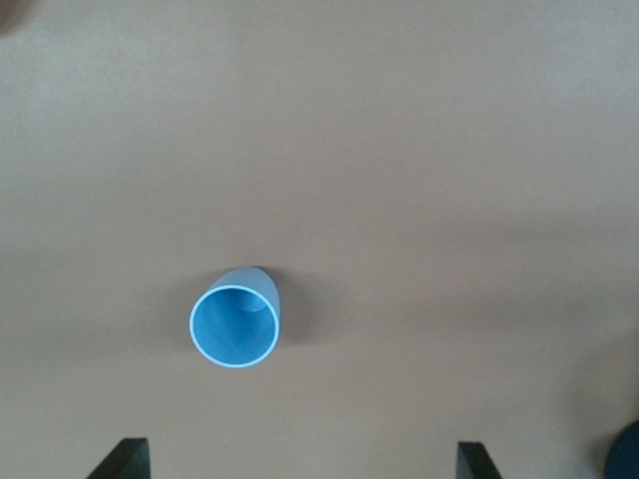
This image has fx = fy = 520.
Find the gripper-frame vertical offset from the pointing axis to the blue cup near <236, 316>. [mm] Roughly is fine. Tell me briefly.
Shift 40 mm down.
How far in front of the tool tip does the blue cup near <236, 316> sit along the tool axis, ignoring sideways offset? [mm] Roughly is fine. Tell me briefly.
Approx. 384 mm.
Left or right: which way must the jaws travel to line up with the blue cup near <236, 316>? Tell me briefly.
The blue cup near <236, 316>? left.
